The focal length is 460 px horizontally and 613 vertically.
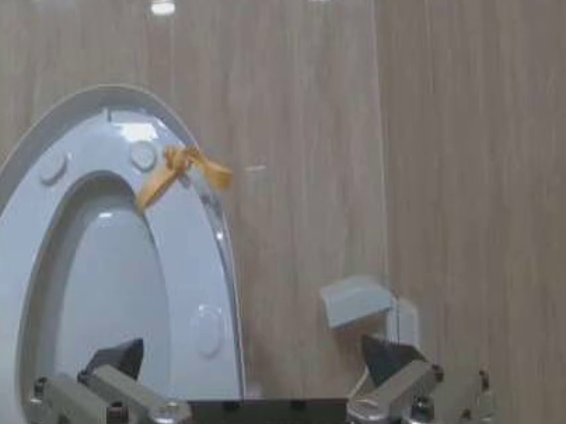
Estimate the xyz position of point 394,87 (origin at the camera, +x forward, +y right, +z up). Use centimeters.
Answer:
(87.0, 20.4, 17.5)

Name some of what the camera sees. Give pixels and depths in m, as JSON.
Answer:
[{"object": "lid", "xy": [114, 276], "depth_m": 0.628}]

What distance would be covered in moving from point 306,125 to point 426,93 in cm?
27.3

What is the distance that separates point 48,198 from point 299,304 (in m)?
0.519

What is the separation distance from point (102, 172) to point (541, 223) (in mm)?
525

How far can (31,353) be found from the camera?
571mm

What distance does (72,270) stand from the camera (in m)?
0.625

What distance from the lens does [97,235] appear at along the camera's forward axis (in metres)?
0.632

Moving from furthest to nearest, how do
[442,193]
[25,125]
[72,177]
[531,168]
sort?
1. [25,125]
2. [442,193]
3. [72,177]
4. [531,168]

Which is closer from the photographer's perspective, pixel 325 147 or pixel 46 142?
pixel 46 142

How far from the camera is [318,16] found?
94.7cm

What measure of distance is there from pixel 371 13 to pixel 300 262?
0.411 m

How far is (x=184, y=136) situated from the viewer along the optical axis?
627mm

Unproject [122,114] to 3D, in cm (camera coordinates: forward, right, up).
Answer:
(64.3, -23.4, 10.8)

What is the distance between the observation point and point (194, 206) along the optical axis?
602 millimetres

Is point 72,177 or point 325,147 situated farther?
point 325,147

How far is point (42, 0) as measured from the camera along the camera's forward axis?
896 mm

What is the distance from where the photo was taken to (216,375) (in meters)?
0.554
